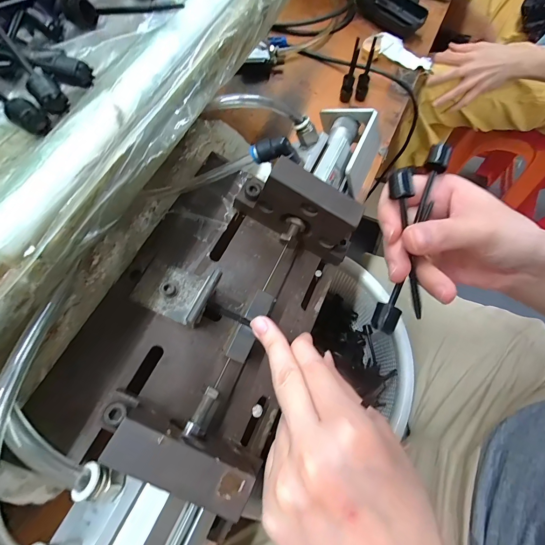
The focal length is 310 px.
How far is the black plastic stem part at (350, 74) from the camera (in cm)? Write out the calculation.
Endpoints: (358, 37), (344, 103)
Actual size ≈ 8.1 cm
Size in the image = √((358 − 344)² + (103 − 37)²) = 67 px
Distance = focal length × actual size ÷ size in the image = 310 × 8.1 ÷ 67 = 37.5 cm
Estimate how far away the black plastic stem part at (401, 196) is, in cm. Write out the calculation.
Endpoints: (412, 171), (414, 312)
Actual size ≈ 8.3 cm
Size in the image = √((414 − 412)² + (312 − 171)²) = 141 px
Distance = focal length × actual size ÷ size in the image = 310 × 8.3 ÷ 141 = 18.2 cm
